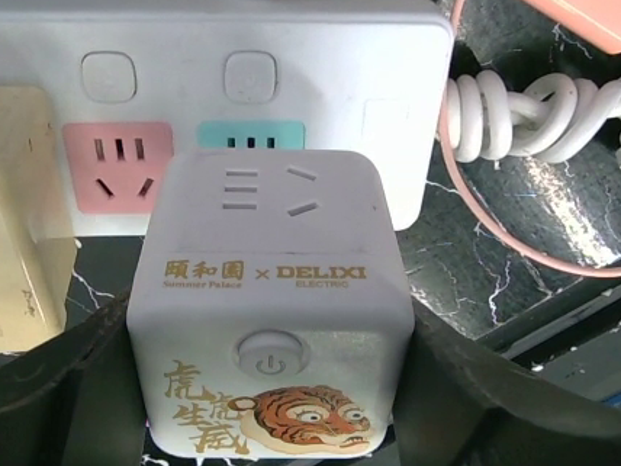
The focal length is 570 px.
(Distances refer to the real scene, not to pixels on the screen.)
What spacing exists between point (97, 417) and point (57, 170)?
0.371 feet

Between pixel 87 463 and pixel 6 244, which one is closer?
pixel 87 463

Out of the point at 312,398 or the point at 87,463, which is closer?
the point at 87,463

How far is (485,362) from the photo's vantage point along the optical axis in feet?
0.31

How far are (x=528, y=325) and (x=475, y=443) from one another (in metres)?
0.24

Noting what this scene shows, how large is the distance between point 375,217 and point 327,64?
0.06m

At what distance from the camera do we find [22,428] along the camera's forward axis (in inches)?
2.35

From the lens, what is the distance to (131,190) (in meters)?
0.19

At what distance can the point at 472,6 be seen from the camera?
0.19m

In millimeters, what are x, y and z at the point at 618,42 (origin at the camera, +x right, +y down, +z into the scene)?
(97, -60, 179)

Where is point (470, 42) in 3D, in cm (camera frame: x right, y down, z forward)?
(5.7, -6.7, 20.1)

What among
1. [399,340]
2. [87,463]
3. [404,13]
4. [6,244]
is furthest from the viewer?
[404,13]

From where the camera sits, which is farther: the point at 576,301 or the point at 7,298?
the point at 576,301

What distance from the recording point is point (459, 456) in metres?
0.08

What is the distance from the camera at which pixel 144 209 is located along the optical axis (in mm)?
191

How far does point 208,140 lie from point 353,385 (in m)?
0.10

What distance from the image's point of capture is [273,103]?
0.568ft

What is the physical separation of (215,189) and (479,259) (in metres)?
0.17

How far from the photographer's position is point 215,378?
0.373ft

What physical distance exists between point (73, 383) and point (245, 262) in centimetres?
4.3

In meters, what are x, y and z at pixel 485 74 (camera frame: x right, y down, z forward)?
(0.059, -0.054, 0.192)

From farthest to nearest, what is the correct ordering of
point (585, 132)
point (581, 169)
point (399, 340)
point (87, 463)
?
point (581, 169) → point (585, 132) → point (399, 340) → point (87, 463)

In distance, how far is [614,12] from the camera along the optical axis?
172 millimetres
